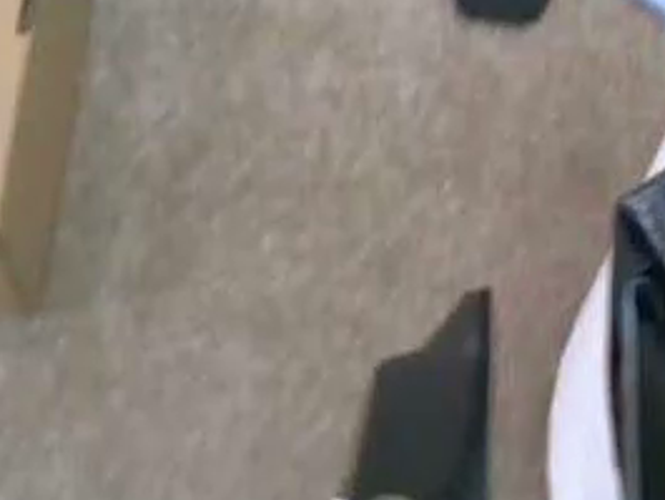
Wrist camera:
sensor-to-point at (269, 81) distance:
426 millimetres
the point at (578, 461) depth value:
315 millimetres
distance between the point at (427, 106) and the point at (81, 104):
165 millimetres
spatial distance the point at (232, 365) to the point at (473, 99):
165 millimetres
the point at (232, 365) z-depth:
375 millimetres
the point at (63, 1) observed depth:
391 millimetres
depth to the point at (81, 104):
413 millimetres
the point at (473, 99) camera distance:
434 millimetres
